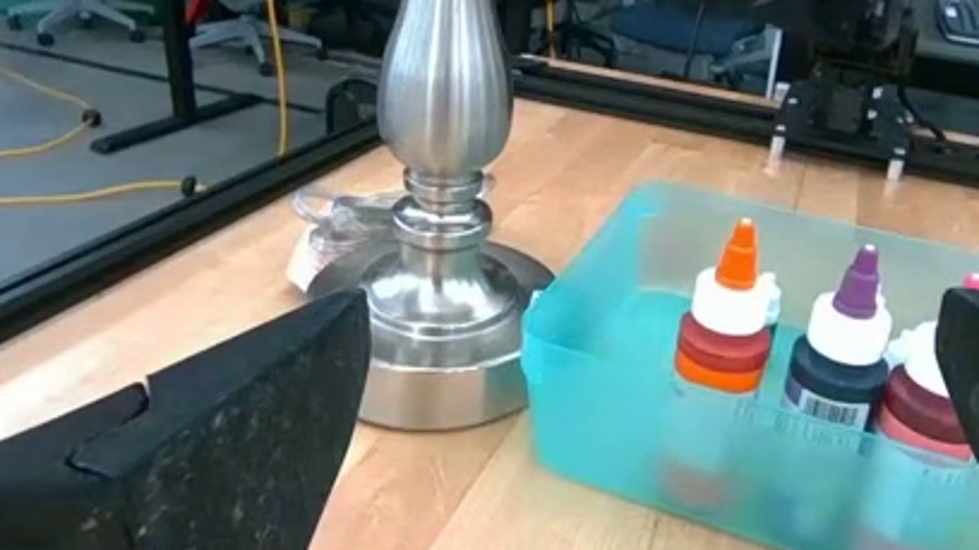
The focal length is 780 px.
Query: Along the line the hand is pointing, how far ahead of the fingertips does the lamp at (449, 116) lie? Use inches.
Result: The lamp at (449, 116) is 8.5 in ahead.
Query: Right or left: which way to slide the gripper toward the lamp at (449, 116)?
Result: Easy: left.
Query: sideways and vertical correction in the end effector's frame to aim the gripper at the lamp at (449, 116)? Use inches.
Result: Move the gripper 2.7 in left and 0.9 in down.
